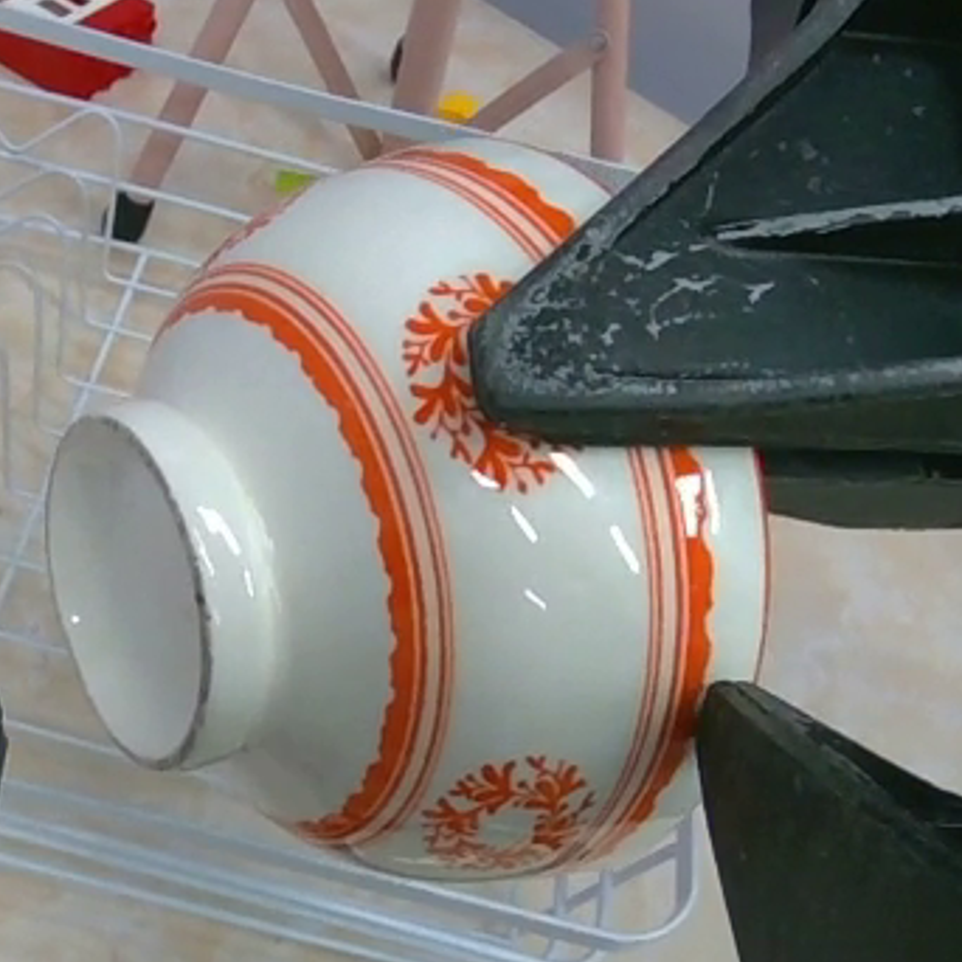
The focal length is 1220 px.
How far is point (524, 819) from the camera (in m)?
0.154
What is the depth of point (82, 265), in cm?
54.9
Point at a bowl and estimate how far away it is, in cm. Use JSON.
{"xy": [395, 555], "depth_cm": 13.7}
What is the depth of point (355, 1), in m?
0.719
